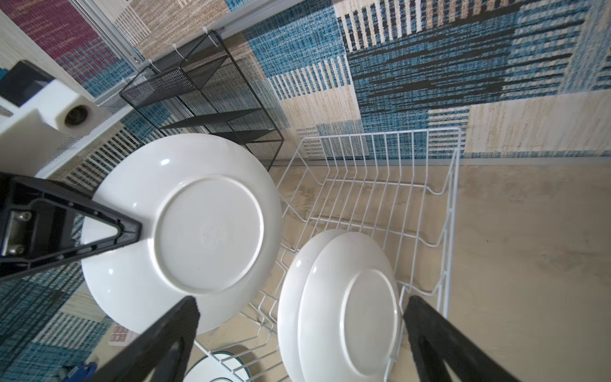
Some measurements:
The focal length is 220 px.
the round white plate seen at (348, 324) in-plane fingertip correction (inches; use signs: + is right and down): (+2, +6)
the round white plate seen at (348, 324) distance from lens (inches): 9
